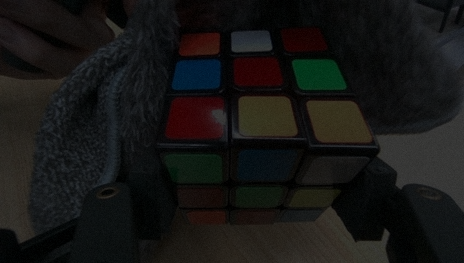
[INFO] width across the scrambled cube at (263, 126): 61 millimetres
